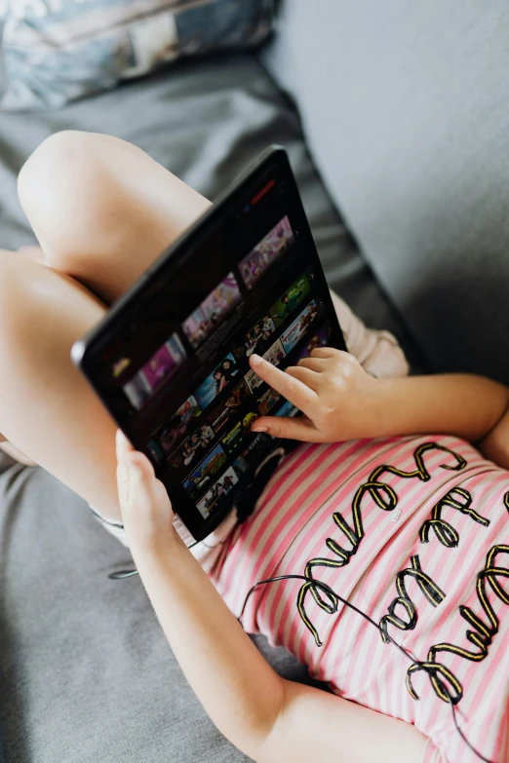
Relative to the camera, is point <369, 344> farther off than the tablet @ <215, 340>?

Yes.

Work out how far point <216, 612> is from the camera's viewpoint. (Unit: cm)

Around 70.8 centimeters.

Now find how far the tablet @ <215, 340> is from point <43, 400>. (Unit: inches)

5.7 inches

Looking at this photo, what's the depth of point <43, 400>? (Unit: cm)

67.3 centimeters.

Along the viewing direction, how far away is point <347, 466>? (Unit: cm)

Close to 78.0 centimeters.

